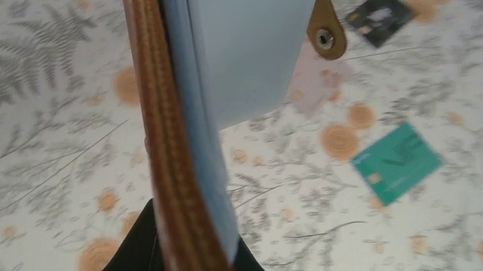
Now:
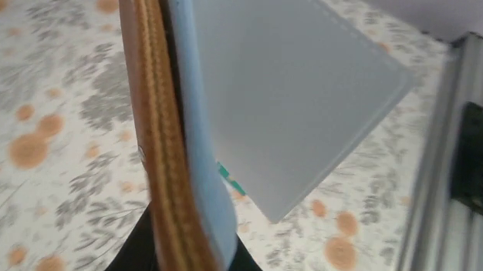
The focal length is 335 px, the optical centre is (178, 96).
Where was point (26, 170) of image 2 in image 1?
[129, 108]
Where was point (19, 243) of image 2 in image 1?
[111, 188]
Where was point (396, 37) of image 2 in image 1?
out of view
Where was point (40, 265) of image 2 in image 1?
[129, 218]
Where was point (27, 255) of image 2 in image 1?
[117, 203]
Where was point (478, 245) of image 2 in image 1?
out of view
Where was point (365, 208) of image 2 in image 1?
out of view
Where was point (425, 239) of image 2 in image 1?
out of view
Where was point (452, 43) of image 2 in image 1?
out of view
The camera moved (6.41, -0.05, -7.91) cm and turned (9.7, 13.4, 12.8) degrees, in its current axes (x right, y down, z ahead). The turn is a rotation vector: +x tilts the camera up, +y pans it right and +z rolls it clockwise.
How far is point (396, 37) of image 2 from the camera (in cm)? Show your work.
Same point in image 1: out of view, so can't triangulate
Depth ≈ 64.2 cm
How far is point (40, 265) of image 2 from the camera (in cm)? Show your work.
Same point in image 1: (129, 218)
Lens distortion: small
With the camera's turn undone = (129, 218) rotated by (-9.7, -13.4, -12.8) degrees = (77, 315)
Parallax in y = 315 - 265 = 50 px
Pixels from centre = 315 - 96 = 219 px
Depth = (focal length * move down - pixels from centre * move ahead) / parallax = (335 * (-0.05) - 219 * (-7.91)) / 50 = (-16.75 - (-1732.29)) / 50 = 1715.54 / 50 = 34.3 cm
